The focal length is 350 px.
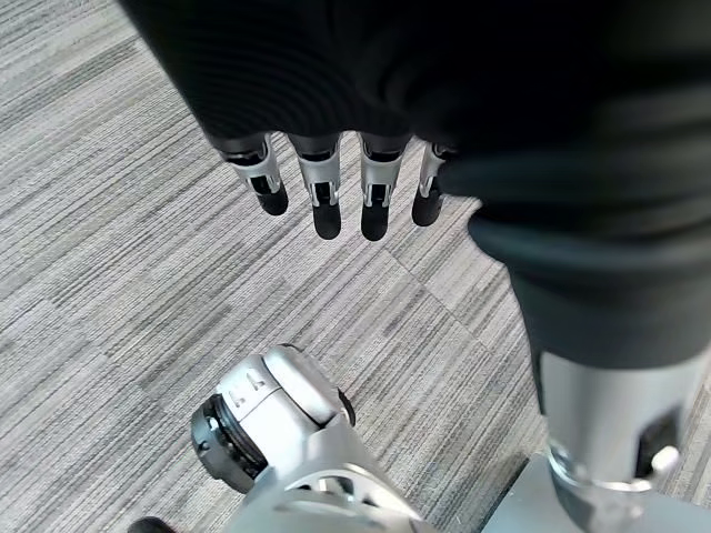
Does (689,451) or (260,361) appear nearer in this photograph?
(260,361)

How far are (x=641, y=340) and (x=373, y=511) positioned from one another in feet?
0.54

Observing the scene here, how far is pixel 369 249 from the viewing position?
62.3 cm

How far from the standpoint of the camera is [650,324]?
6.1 centimetres

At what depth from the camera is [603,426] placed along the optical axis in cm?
11.9

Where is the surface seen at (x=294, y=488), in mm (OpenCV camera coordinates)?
(-39, 116, 200)

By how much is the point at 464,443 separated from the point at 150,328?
0.54m

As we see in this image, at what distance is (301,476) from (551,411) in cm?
15.0

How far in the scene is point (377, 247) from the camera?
0.63m

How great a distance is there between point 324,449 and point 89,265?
1.579 ft

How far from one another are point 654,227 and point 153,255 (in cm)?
60.3

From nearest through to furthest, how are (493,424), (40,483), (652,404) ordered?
1. (652,404)
2. (40,483)
3. (493,424)

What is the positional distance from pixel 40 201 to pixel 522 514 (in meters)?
0.86

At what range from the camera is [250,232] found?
1.886ft

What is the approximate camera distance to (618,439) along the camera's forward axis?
121mm

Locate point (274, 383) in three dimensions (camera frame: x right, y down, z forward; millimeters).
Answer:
(-73, 81, 289)

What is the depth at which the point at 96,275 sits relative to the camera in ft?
1.66

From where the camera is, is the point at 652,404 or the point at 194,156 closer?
the point at 652,404

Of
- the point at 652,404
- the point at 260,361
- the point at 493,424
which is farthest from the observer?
the point at 493,424

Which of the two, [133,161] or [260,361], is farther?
[133,161]

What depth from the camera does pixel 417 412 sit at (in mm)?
594

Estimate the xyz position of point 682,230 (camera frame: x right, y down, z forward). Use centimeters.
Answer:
(4.8, -0.8, 5.2)

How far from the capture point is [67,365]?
477mm
